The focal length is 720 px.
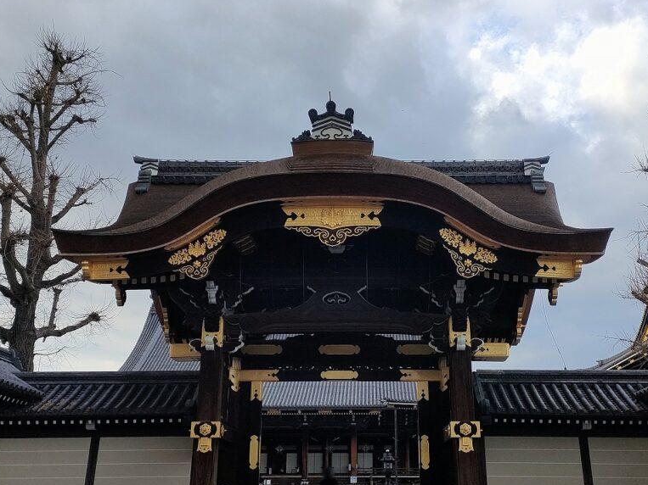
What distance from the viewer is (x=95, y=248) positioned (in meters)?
11.4

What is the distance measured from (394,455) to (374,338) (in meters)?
25.5

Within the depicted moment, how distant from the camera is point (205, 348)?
12046 mm

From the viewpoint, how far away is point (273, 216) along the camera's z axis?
37.2ft

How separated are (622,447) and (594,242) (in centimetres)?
492

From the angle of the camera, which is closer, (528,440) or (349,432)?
(528,440)

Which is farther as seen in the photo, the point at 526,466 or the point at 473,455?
the point at 526,466

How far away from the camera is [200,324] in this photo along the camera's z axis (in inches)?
485

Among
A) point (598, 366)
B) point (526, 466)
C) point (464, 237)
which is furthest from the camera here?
point (598, 366)

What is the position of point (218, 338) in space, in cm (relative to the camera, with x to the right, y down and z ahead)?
(-175, 160, 1198)

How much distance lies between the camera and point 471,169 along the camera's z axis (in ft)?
44.3

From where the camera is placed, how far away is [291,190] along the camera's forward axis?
433 inches

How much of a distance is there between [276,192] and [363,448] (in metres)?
31.3

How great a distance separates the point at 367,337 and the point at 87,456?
232 inches

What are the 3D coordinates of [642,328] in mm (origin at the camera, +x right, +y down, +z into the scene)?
(12788, 3462, 28219)

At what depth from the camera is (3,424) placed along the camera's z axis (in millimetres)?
14140

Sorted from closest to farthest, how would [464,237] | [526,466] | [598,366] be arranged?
[464,237] < [526,466] < [598,366]

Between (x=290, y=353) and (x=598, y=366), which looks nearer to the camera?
(x=290, y=353)

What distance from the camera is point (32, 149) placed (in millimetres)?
20116

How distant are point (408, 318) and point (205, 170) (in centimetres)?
514

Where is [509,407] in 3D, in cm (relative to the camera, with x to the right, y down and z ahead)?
(350, 312, 1336)

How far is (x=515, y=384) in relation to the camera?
1465 cm

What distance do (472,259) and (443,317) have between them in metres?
1.22
